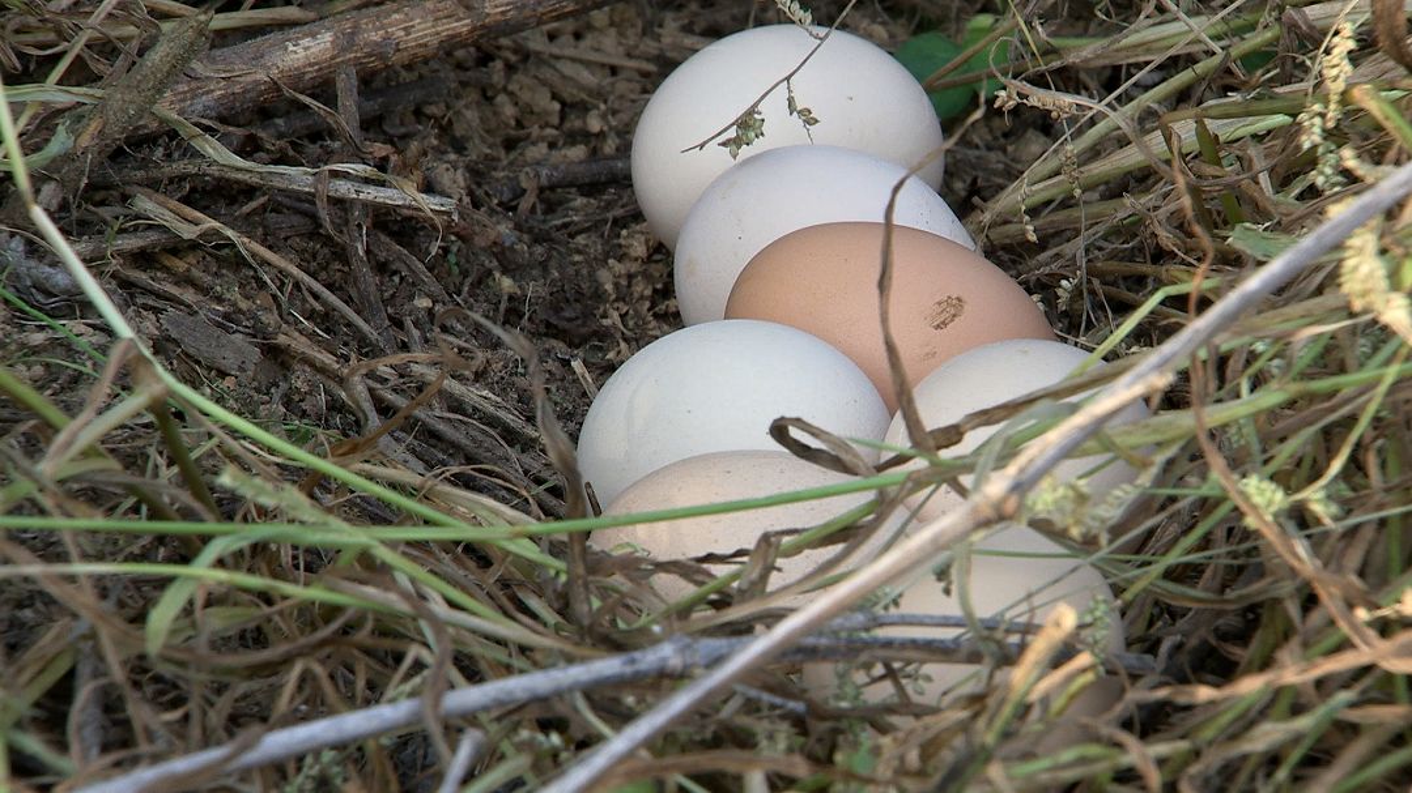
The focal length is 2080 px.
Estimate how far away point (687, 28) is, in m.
0.489
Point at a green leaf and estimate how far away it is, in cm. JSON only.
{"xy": [947, 52], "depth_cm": 46.4}
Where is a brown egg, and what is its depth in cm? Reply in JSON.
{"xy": [918, 299], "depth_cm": 36.5}
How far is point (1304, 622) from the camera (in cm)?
29.6
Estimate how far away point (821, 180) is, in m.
0.393
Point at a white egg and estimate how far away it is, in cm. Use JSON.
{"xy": [992, 595], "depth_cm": 30.8}
